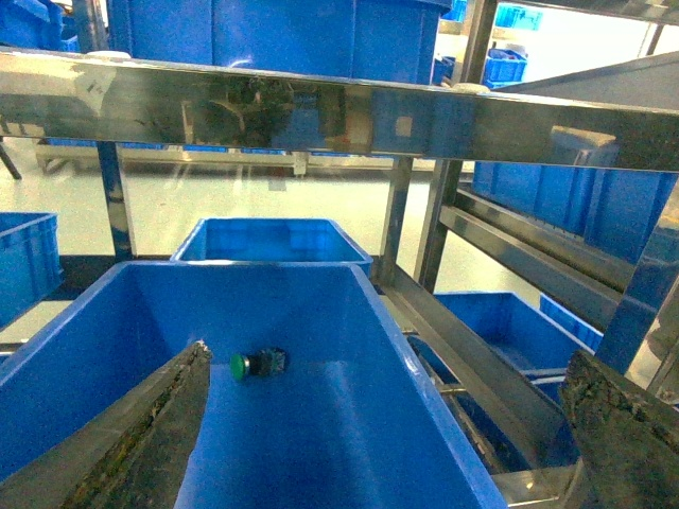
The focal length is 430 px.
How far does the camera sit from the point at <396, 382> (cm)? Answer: 40.8
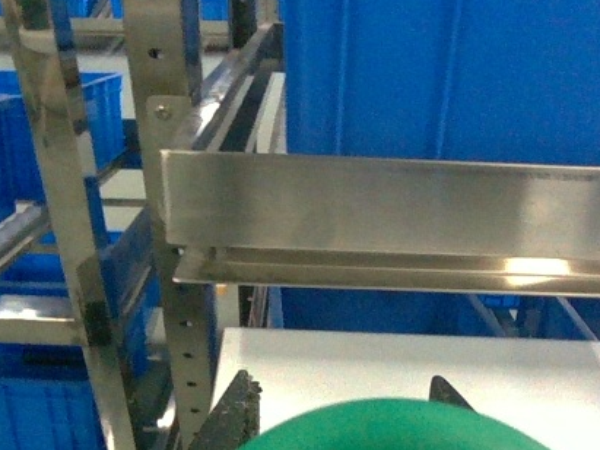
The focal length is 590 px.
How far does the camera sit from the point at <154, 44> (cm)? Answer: 47.9
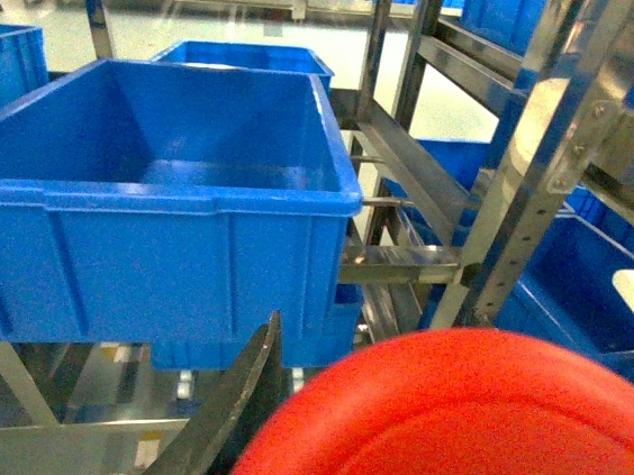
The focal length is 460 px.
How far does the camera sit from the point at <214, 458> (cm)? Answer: 6.3
